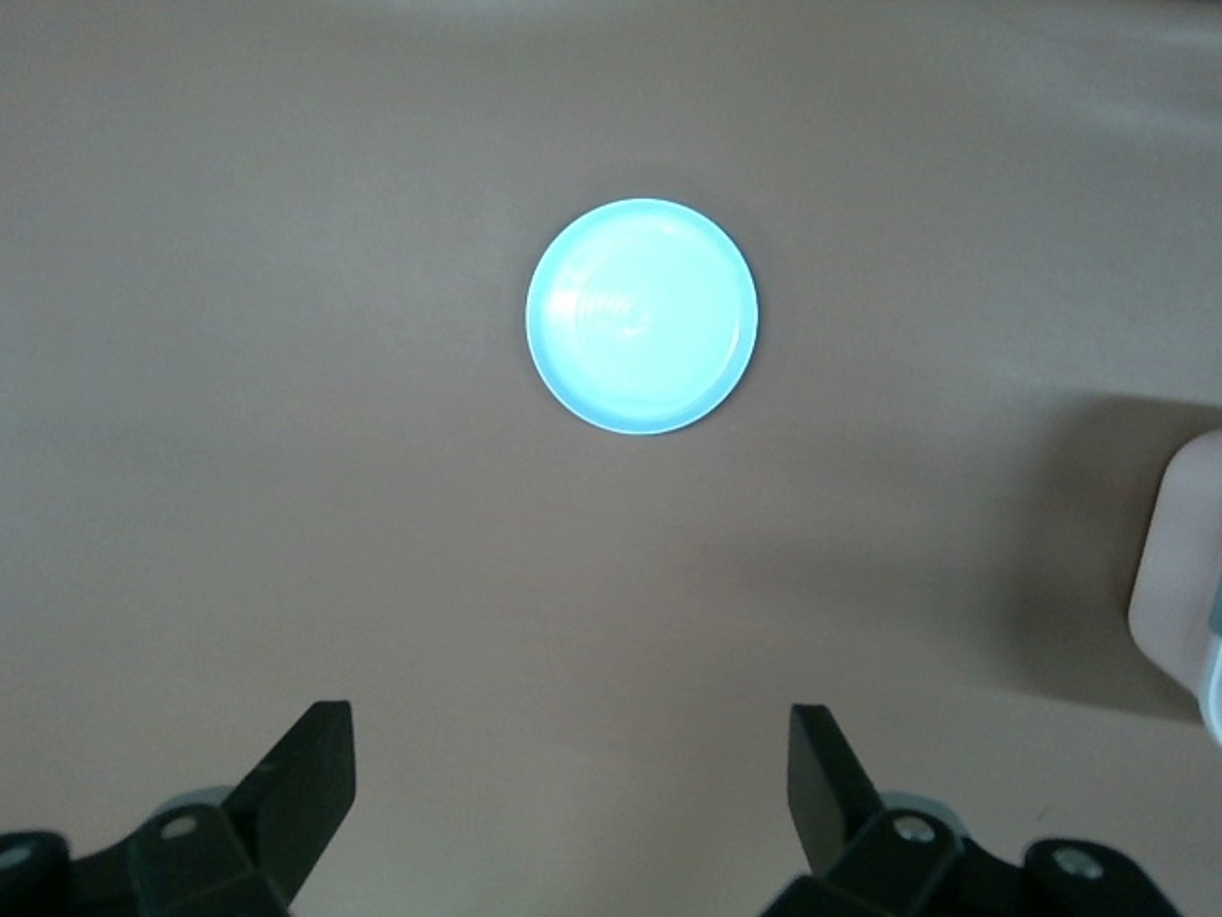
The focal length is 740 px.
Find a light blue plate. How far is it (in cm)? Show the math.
Pixel: (642, 314)
Edge pixels: (642, 199), (642, 432)
Size in the image = 432 - 199 = 233 px
Real size: about 18.5 cm
Distance from the camera = focal length * real size / size in the image = 740 * 18.5 / 233 = 58.8 cm
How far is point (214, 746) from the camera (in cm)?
70.6
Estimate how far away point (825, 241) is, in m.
0.588
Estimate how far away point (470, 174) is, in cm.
60.8
